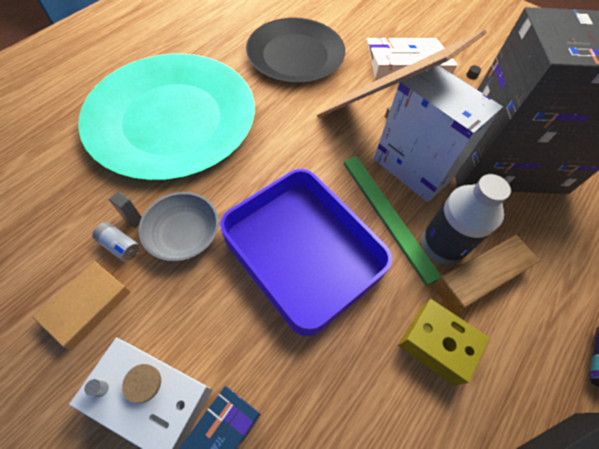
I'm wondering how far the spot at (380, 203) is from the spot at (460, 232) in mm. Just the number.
122
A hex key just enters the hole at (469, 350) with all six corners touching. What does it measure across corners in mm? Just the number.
10
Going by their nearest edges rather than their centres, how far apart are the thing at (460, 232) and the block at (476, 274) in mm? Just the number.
8
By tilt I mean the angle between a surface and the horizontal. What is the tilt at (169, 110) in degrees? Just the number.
0
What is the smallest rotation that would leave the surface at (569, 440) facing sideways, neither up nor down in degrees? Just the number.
1
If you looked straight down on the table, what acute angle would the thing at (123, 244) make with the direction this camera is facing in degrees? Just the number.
59
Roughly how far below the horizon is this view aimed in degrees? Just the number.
61
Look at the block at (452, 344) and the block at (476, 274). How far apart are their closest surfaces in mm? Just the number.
16
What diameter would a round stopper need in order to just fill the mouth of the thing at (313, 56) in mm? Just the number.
165
